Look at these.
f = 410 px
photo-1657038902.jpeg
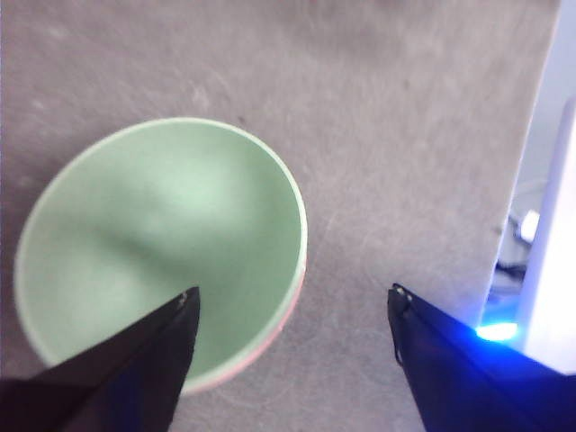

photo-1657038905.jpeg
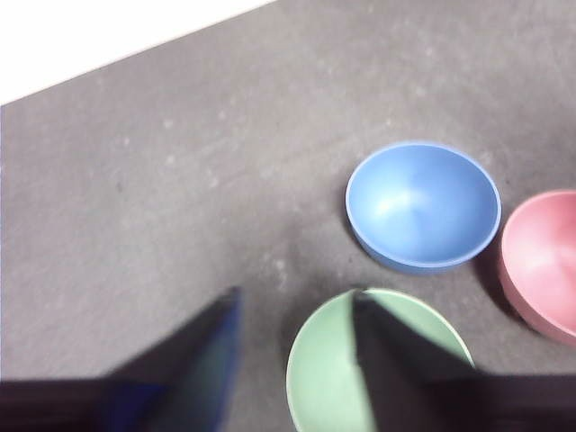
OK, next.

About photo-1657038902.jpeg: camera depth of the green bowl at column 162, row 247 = 28.8 centimetres
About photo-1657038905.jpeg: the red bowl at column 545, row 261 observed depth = 43.8 centimetres
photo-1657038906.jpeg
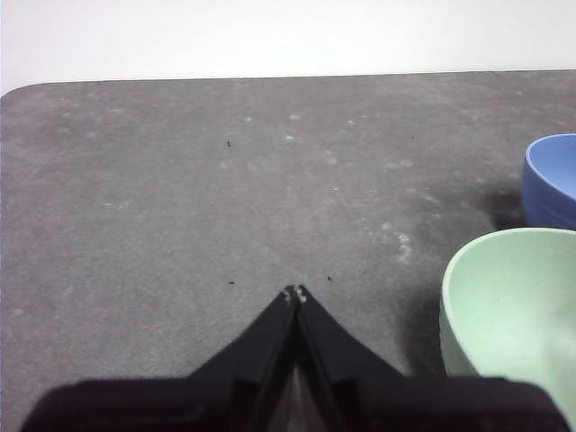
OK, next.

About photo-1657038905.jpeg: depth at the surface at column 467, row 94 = 59.5 centimetres
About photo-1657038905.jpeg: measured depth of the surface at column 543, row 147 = 52.5 centimetres
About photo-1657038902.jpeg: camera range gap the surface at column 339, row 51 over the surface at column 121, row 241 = 11.0 centimetres
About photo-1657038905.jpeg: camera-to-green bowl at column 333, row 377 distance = 38.4 centimetres
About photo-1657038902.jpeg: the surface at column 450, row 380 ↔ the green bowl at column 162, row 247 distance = 24.3 centimetres
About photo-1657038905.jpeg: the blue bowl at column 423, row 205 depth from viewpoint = 48.2 centimetres
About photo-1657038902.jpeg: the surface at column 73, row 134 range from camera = 35.4 centimetres
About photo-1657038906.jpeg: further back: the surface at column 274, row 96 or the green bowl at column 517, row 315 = The surface at column 274, row 96
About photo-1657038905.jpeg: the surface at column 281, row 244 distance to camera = 49.2 centimetres
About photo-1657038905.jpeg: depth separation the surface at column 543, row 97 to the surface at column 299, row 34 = 15.4 centimetres
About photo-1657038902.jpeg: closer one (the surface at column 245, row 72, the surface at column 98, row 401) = The surface at column 98, row 401
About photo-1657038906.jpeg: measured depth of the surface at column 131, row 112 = 60.6 centimetres
